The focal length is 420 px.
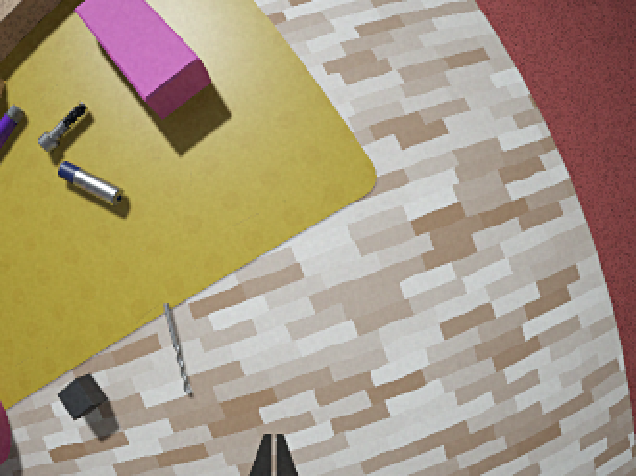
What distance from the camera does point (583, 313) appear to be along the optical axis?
8.14 inches

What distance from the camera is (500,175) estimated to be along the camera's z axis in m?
0.22

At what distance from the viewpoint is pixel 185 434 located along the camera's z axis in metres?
0.20

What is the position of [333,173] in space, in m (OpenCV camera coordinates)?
(0.008, -0.033, 0.216)

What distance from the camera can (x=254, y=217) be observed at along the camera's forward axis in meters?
0.21

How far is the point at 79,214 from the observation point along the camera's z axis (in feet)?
0.70

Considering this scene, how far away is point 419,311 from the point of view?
20.8 cm

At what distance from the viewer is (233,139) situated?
0.22m

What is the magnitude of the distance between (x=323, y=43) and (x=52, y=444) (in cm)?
28.8

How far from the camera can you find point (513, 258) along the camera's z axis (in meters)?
0.21

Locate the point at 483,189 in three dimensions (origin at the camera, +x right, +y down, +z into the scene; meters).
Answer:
(0.089, -0.027, 0.216)

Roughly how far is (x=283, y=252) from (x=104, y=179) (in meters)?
0.11
